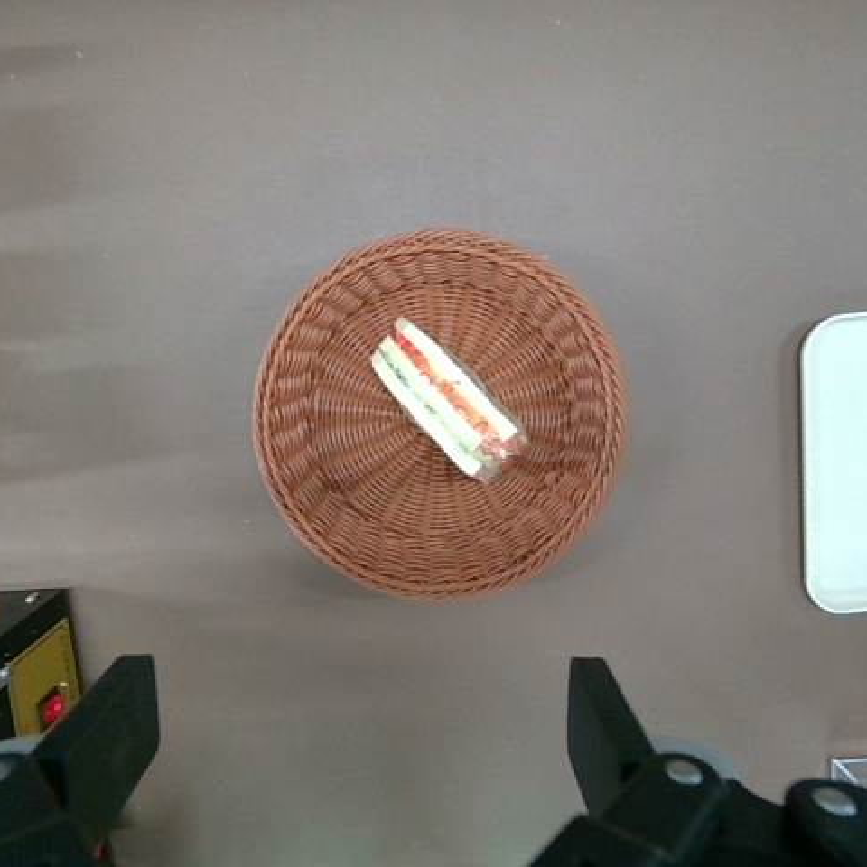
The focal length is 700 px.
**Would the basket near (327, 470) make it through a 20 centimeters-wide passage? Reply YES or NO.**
NO

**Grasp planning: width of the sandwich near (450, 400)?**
5.3 centimeters

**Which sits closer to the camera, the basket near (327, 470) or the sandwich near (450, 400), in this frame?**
the sandwich

